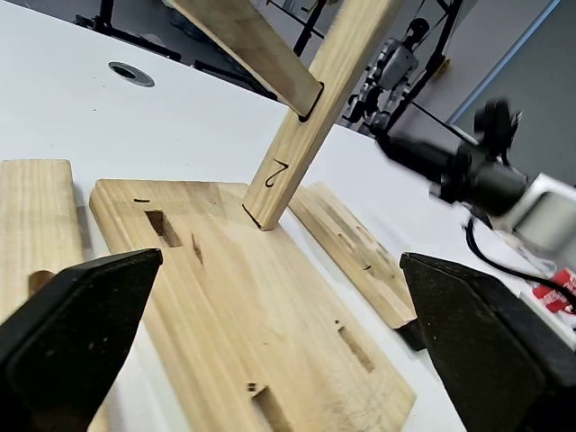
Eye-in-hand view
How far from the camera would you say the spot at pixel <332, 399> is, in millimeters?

Roughly 159mm from the viewpoint.

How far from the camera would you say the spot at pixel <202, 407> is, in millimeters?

Roughly 129mm from the viewpoint.

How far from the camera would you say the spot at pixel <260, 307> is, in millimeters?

Roughly 179mm from the viewpoint.

